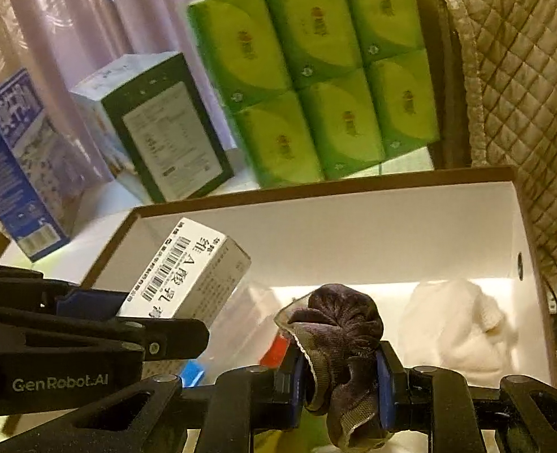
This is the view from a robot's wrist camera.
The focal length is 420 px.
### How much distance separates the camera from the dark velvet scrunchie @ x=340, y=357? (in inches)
~4.2 in

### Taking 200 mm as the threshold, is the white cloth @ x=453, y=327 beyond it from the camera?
Yes

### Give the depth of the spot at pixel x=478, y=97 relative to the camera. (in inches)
~19.9 in

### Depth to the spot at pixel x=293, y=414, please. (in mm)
~88 mm

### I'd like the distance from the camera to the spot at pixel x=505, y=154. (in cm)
~53.6 cm

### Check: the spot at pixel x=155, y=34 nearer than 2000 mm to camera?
Yes

